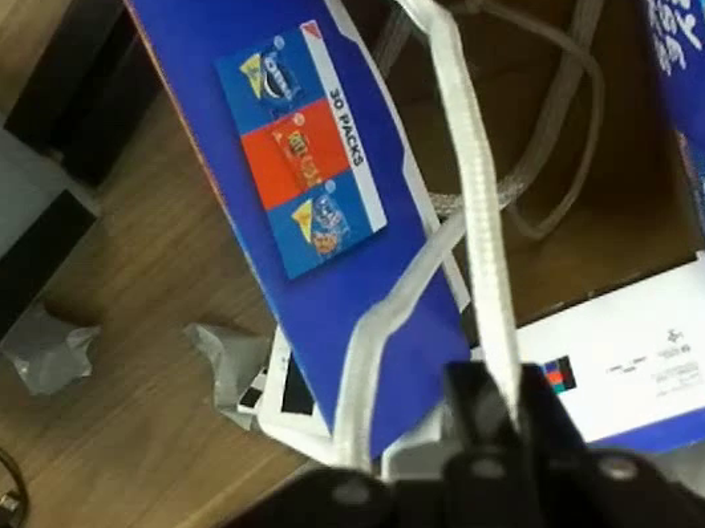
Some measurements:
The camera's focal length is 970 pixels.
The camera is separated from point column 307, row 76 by 35.0 centimeters.
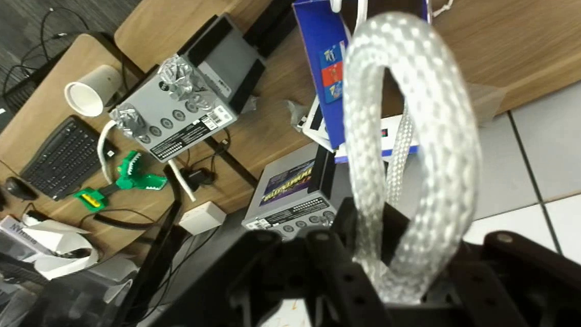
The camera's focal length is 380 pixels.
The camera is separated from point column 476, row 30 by 67.1 centimeters.
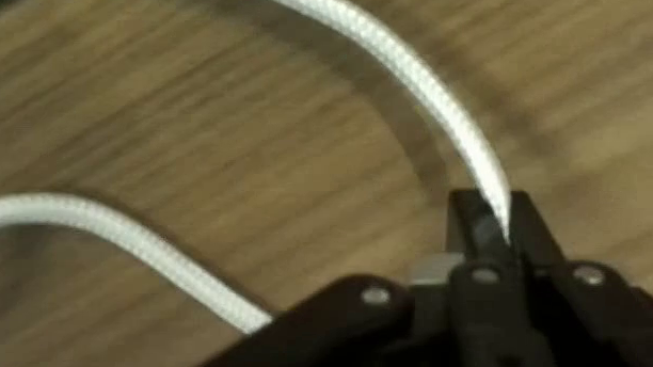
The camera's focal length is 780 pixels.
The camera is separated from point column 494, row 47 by 17.3 centimeters.
